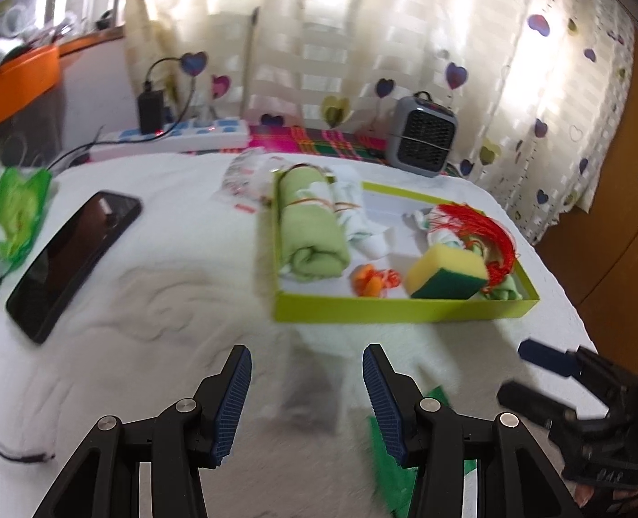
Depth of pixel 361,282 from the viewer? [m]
0.214
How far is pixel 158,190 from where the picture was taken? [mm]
256
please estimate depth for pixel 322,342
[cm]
18.5
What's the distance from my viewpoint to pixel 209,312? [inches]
7.1
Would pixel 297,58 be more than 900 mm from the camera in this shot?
No
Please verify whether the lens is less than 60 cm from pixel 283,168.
Yes
